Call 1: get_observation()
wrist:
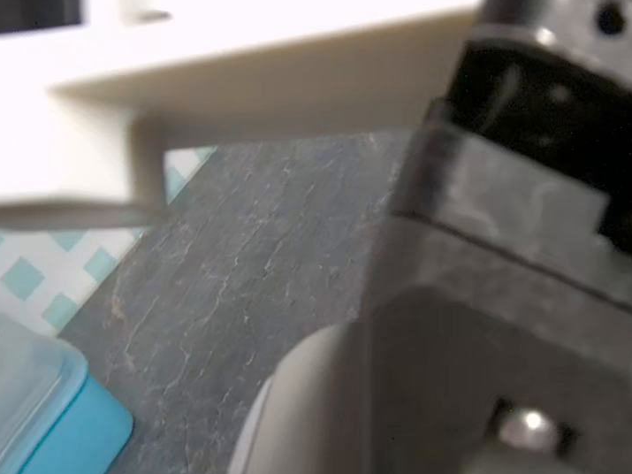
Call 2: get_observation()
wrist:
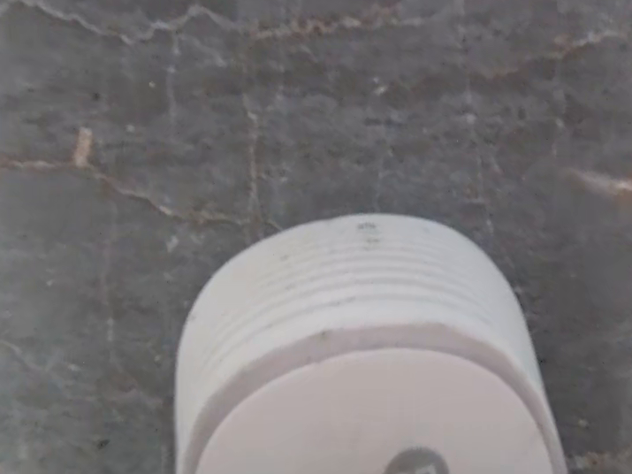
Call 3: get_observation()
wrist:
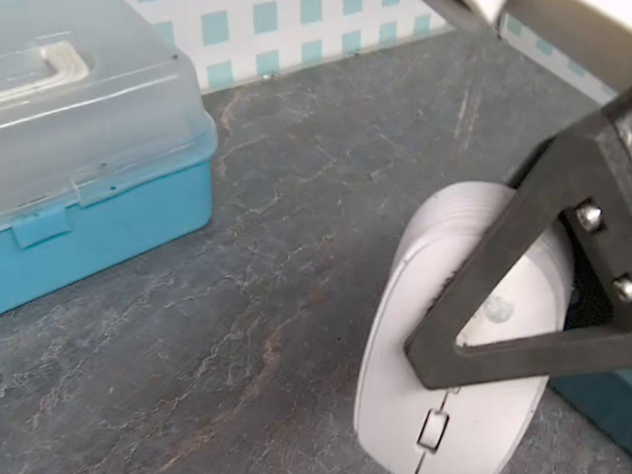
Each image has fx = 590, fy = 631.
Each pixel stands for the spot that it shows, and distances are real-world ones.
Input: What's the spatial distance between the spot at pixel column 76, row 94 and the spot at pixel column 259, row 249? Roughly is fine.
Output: Approx. 16 centimetres.
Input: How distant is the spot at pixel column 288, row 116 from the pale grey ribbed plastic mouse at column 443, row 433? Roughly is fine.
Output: Approx. 48 centimetres.
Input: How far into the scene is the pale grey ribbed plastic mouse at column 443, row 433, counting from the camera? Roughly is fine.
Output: Approx. 18 centimetres.
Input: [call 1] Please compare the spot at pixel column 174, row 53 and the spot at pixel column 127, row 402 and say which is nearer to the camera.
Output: The spot at pixel column 174, row 53.
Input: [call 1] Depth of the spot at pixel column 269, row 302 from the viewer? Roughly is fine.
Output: Approx. 49 centimetres.
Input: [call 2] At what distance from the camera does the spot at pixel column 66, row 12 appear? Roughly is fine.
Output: Approx. 10 centimetres.
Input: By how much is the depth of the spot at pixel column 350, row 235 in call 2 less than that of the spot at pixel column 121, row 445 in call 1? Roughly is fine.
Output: 36 centimetres.
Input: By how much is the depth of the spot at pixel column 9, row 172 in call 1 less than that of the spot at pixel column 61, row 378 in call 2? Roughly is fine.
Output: 3 centimetres.
